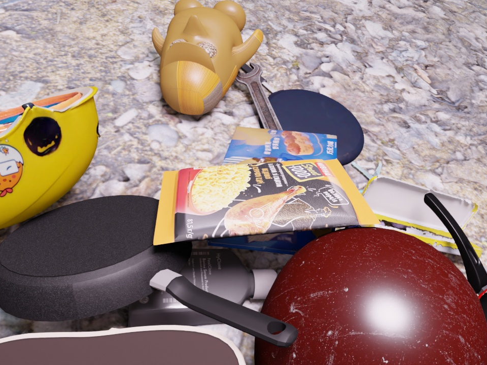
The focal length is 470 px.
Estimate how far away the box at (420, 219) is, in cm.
67.6
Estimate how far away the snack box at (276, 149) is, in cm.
63.4
